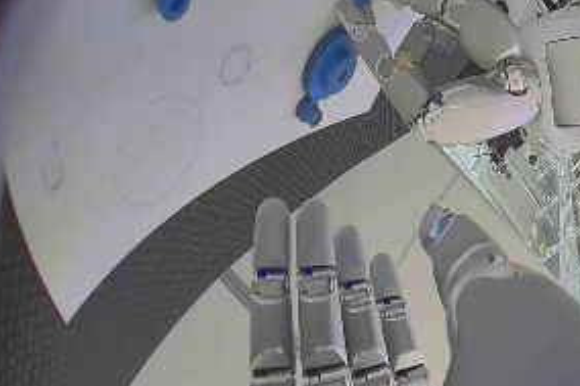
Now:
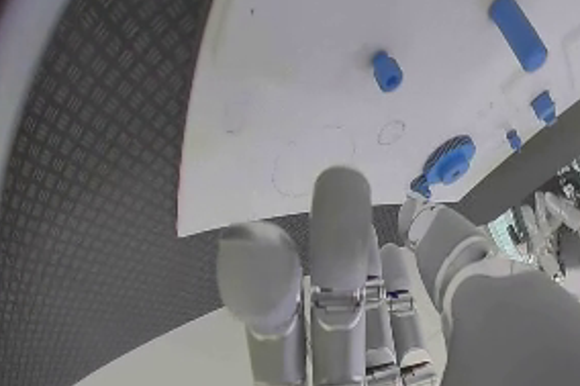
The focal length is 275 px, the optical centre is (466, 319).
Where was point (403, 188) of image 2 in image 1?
[289, 121]
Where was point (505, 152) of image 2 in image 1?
[401, 28]
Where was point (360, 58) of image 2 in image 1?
[141, 3]
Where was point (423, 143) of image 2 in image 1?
[287, 60]
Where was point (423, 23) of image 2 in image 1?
out of view
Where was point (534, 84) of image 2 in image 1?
out of view
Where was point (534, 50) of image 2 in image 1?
out of view
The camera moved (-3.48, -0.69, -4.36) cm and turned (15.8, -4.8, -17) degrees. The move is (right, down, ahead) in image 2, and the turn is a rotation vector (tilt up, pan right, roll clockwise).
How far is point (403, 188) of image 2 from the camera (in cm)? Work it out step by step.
Match in image 1: (289, 121)
Lens distortion: too large to triangulate
Depth by eye ≈ 30.3 cm
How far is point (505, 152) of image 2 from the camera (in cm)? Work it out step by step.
Match in image 1: (401, 28)
Lens distortion: too large to triangulate
Depth by eye ≈ 36.6 cm
